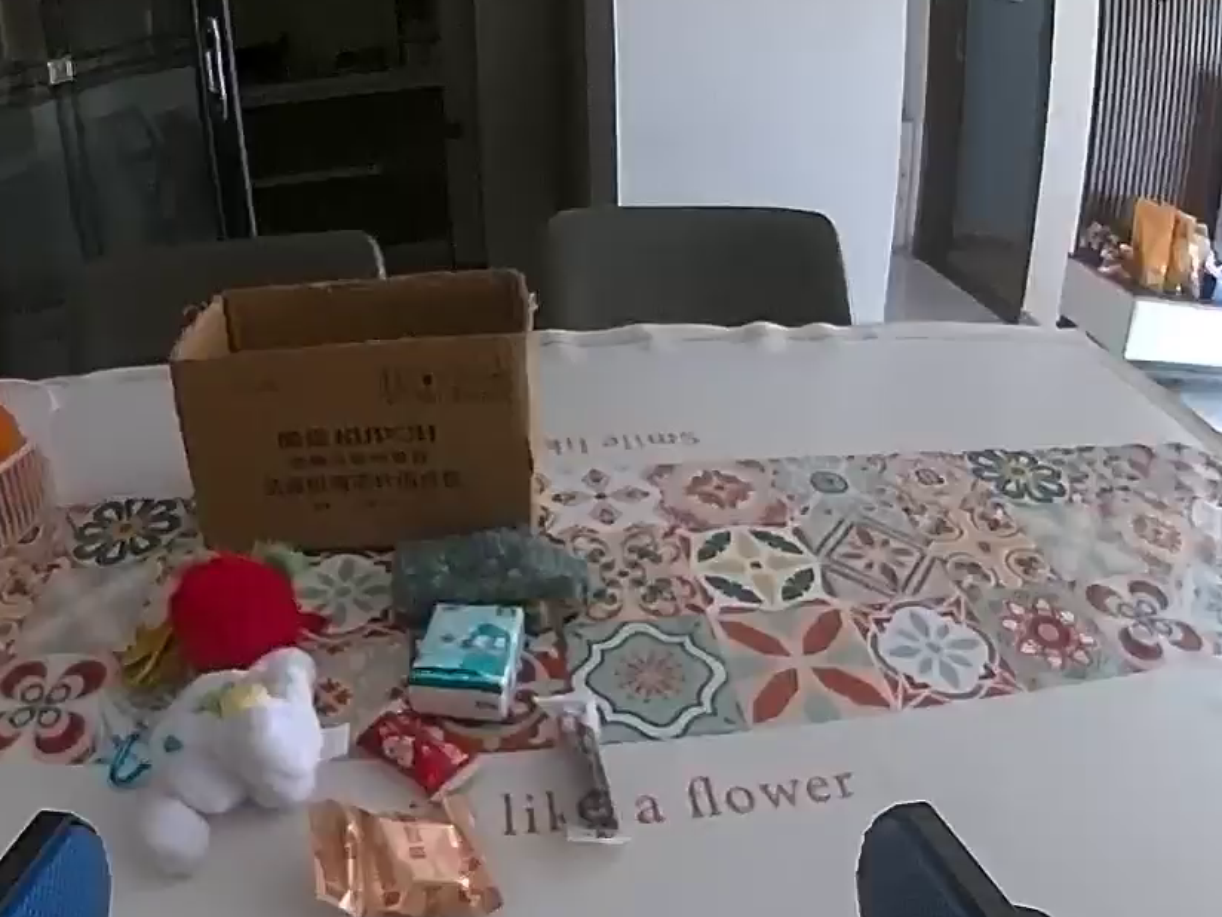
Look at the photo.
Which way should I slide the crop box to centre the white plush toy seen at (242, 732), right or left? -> left
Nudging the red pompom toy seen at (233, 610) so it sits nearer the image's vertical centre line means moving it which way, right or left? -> right
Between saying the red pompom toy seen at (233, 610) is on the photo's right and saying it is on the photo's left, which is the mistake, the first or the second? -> the first
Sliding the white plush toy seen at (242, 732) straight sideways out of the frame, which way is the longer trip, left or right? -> right
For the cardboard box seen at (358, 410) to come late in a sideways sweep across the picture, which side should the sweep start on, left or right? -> right
